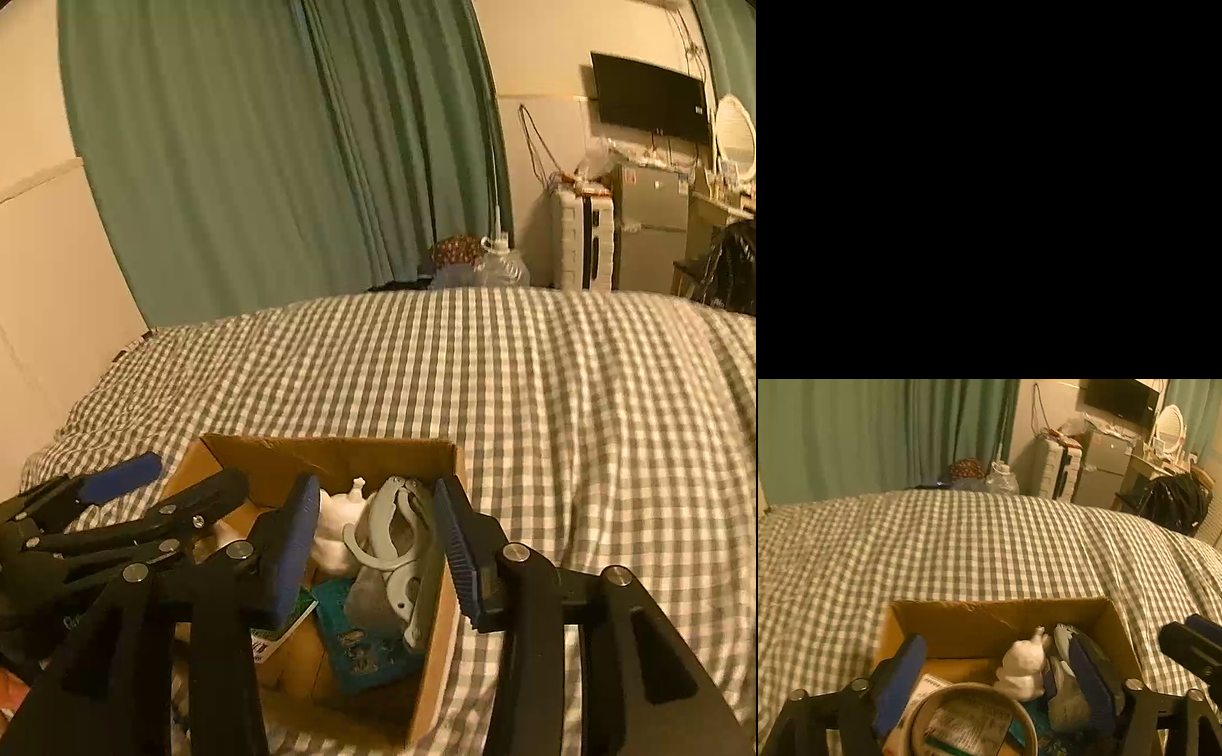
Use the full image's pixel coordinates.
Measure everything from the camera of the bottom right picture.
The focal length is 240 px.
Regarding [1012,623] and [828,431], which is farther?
[828,431]

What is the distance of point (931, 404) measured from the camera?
164.9 centimetres

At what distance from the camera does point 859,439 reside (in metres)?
1.011

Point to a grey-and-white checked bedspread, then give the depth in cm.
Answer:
[966, 550], 38.5 cm

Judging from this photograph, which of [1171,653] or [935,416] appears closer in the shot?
[1171,653]

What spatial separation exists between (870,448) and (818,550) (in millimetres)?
1121

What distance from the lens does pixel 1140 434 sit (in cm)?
168.1

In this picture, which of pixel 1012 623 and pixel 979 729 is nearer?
pixel 979 729

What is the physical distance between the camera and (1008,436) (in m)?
1.850

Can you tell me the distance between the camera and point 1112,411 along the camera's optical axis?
1570 mm

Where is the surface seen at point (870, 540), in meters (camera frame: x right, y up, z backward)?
(-0.211, 0.048, -0.380)

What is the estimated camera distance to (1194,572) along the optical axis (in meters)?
0.413

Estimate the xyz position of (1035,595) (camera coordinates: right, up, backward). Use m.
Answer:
(0.066, -0.041, -0.342)

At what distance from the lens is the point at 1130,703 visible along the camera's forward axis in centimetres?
6.8

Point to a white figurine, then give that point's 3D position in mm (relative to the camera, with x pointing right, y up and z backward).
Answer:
(1025, 669), at (33, -98, -212)

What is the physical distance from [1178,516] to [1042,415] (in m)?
1.375

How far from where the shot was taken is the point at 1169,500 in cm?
99.6

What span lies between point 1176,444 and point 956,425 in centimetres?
220.5

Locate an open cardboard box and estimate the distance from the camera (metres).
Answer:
(1005,615), 0.218 metres

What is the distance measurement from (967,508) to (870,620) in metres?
0.285
